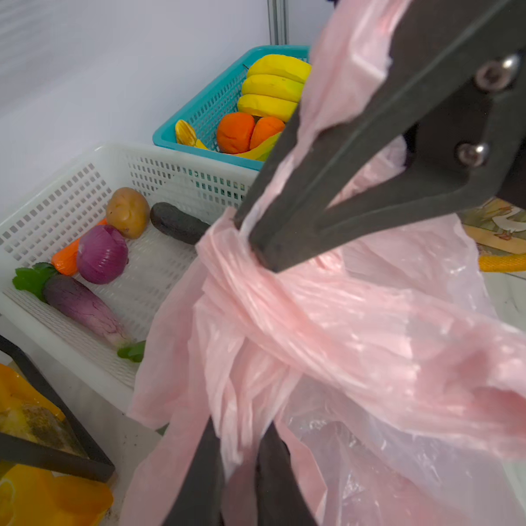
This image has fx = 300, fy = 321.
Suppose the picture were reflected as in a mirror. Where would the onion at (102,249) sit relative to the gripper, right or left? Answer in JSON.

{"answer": "right"}

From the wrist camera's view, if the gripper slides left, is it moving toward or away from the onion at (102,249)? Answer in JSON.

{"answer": "toward"}

